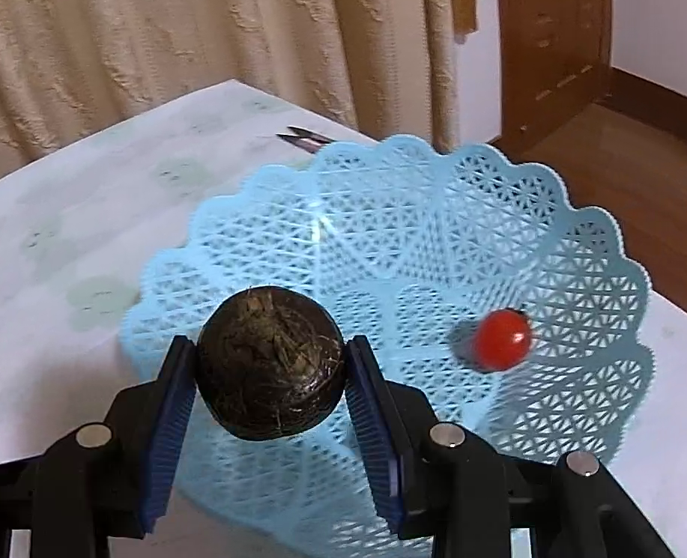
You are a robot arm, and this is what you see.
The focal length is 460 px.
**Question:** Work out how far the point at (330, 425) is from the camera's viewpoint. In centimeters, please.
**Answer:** 18.6 centimetres

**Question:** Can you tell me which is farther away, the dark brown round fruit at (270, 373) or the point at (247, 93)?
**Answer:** the point at (247, 93)

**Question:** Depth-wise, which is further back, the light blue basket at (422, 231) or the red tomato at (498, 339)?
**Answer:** the light blue basket

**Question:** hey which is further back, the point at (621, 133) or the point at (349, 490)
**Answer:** the point at (621, 133)

